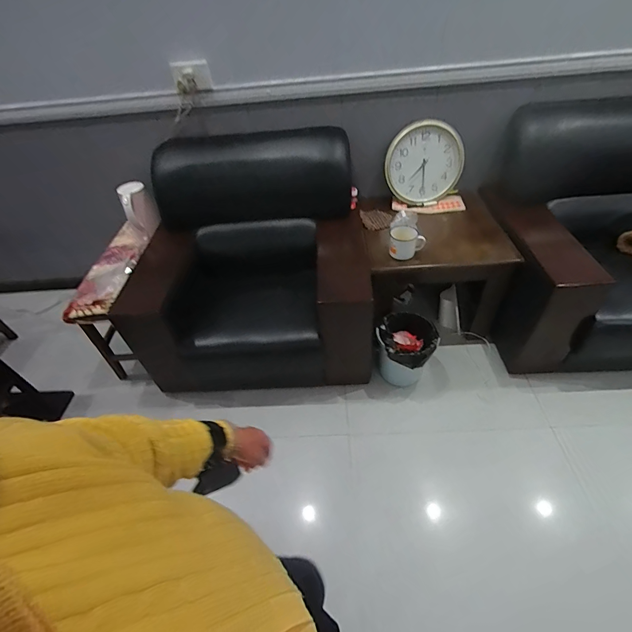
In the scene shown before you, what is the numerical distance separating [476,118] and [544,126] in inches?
11.21

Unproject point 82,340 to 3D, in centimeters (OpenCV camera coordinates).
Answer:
(-132.0, 13.6, 197.0)

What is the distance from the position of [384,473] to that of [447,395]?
1.386 feet

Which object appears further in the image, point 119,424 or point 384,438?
point 384,438

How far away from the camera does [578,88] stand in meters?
1.44

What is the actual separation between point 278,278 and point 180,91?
853 millimetres

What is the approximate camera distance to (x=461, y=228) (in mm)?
1604

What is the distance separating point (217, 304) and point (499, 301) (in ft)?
4.16

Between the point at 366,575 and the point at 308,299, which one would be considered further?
the point at 308,299

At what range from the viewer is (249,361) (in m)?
1.40

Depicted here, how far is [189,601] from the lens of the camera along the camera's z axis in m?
0.20

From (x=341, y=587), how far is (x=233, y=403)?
29.86 inches

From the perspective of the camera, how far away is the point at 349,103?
148.5cm

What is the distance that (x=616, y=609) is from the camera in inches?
40.26

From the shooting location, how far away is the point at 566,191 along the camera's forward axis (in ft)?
4.89

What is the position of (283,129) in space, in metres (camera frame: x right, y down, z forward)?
(-0.141, -0.817, 1.530)

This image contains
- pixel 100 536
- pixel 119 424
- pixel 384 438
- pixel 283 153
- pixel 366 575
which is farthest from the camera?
pixel 283 153

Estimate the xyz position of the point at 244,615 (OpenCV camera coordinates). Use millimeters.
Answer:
(-46, 194, 225)

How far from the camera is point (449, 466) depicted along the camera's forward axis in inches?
50.90

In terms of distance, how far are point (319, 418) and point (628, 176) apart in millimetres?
1623

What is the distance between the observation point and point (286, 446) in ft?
4.60

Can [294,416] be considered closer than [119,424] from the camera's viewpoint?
No

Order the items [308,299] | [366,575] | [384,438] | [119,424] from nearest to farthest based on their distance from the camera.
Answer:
[119,424] → [366,575] → [384,438] → [308,299]
